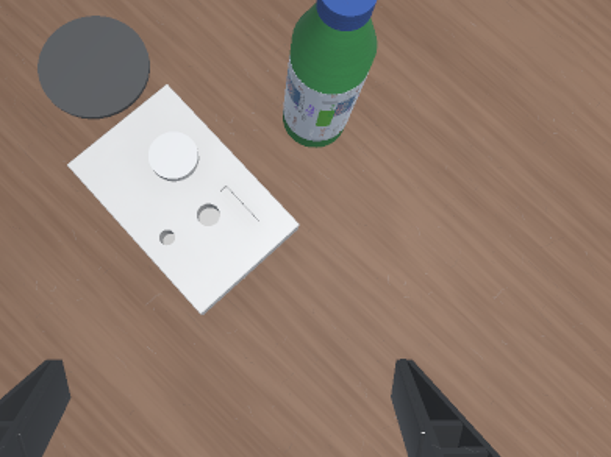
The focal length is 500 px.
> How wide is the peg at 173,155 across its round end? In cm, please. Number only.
4
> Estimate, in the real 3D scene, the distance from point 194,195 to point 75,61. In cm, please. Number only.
15
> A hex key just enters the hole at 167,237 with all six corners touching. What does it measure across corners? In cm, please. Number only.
1
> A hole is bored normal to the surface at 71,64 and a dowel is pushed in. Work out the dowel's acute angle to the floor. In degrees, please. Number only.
90
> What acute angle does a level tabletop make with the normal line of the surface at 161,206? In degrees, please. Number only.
90
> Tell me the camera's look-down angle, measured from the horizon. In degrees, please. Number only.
78
